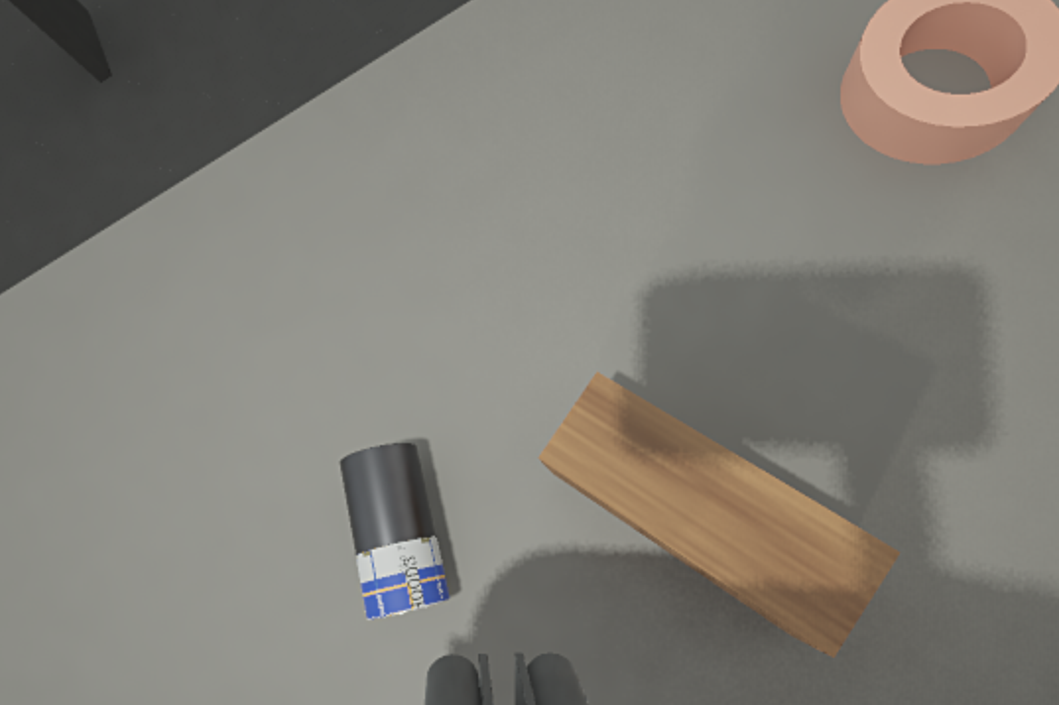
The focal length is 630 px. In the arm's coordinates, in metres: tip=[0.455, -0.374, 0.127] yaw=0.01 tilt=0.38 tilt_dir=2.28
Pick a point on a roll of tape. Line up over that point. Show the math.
Roll of tape: at (973, 30)
Going straight down, the gripper lands at: (536, 652)
Gap right in the image ≈ 0.147 m
Gap up in the image ≈ 0.186 m
Image right, in the arm's axes = (cos(yaw), sin(yaw)) = (cos(0.01), sin(0.01)) = (1.000, 0.010)
Image up, in the arm's axes = (-sin(yaw), cos(yaw)) = (-0.010, 1.000)
Move = gap right · image right + gap up · image up = 0.147 · (1.000, 0.010) + 0.186 · (-0.010, 1.000) = (0.145, 0.187) m
Target = tip + move = (0.455, -0.374) + (0.145, 0.187) = (0.600, -0.187) m
Distance to move = √(0.145² + 0.187²) = 0.237 m
Lined up already (within 0.02 m)? 0.237 ≥ 0.02, so no
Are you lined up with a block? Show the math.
Block: at (719, 514)
Going straight down, the gripper lands at: (536, 652)
Gap right in the image ≈ 0.051 m
Gap up in the image ≈ 0.038 m
Image right, in the arm's axes = (cos(yaw), sin(yaw)) = (cos(0.01), sin(0.01)) = (1.000, 0.010)
Image up, in the arm's axes = (-sin(yaw), cos(yaw)) = (-0.010, 1.000)
Move = gap right · image right + gap up · image up = 0.051 · (1.000, 0.010) + 0.038 · (-0.010, 1.000) = (0.051, 0.039) m
Target = tip + move = (0.455, -0.374) + (0.051, 0.039) = (0.506, -0.335) m
Distance to move = √(0.051² + 0.039²) = 0.064 m
Lined up (within 0.02 m)? 0.064 ≥ 0.02, so no
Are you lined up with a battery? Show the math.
Battery: at (392, 530)
Going straight down, the gripper lands at: (536, 652)
Gap right in the image ≈ -0.039 m
Gap up in the image ≈ 0.037 m
Image right, in the arm's axes = (cos(yaw), sin(yaw)) = (cos(0.01), sin(0.01)) = (1.000, 0.010)
Image up, in the arm's axes = (-sin(yaw), cos(yaw)) = (-0.010, 1.000)
Move = gap right · image right + gap up · image up = -0.039 · (1.000, 0.010) + 0.037 · (-0.010, 1.000) = (-0.039, 0.037) m
Target = tip + move = (0.455, -0.374) + (-0.039, 0.037) = (0.416, -0.337) m
Distance to move = √((-0.039)² + 0.037²) = 0.054 m
Lined up (within 0.02 m)? 0.054 ≥ 0.02, so no
